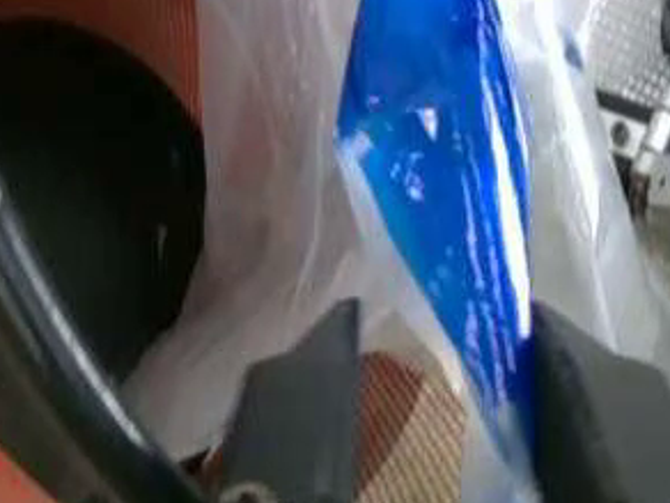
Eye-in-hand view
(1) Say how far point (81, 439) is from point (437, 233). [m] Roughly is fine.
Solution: Approximately 0.06 meters
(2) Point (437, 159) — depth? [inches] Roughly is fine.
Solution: Approximately 5 inches
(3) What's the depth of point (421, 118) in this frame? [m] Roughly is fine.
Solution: Approximately 0.13 meters
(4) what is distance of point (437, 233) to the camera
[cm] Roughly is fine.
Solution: Approximately 13 centimeters
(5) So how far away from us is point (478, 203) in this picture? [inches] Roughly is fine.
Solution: Approximately 5 inches
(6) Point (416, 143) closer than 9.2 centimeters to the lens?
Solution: No
